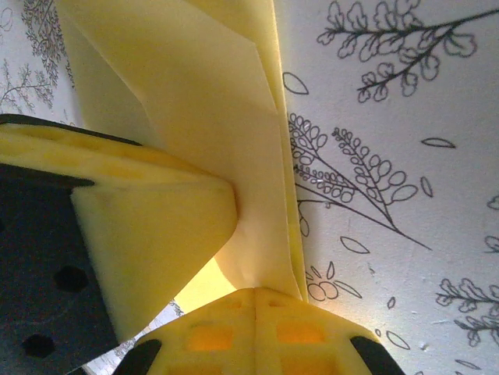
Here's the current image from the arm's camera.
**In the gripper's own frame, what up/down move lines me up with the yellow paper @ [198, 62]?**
The up/down move of the end effector in its own frame that lines it up with the yellow paper @ [198, 62] is 6.8 cm up.

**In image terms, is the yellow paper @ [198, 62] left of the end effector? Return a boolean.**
true

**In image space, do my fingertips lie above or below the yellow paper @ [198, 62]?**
In the photo, the fingertips are below the yellow paper @ [198, 62].

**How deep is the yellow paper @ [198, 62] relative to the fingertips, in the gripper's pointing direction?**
Along the tool axis, the yellow paper @ [198, 62] sits beyond the tool tip by 1.1 cm.

